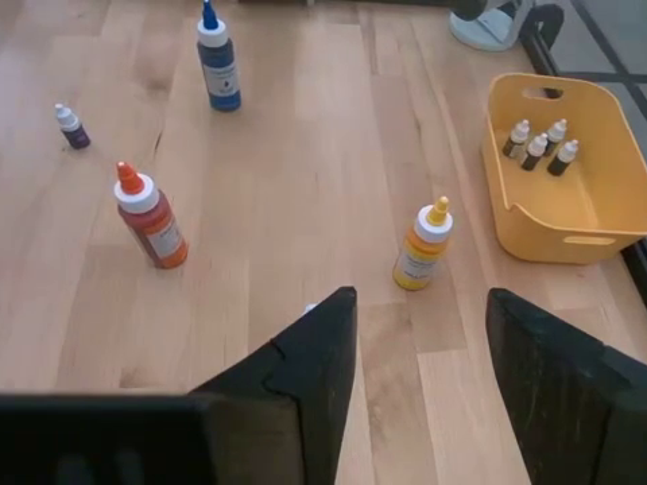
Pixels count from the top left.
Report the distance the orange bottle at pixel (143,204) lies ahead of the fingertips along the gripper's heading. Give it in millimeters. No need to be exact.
207 millimeters

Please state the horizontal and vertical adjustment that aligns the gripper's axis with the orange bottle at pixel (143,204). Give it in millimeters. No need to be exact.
182 millimeters to the left, 31 millimeters down

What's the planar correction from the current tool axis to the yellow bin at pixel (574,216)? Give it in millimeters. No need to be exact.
201 millimeters to the right, 89 millimeters down

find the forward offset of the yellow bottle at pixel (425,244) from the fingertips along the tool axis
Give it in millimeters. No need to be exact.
224 millimeters

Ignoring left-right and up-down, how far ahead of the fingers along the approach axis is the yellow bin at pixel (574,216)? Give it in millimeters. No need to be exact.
361 millimeters

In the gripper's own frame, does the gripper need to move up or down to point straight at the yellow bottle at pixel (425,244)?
Down

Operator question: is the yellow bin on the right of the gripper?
Yes

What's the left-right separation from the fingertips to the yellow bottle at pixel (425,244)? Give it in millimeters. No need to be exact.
24 millimeters to the right

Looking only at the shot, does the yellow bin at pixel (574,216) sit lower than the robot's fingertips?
No

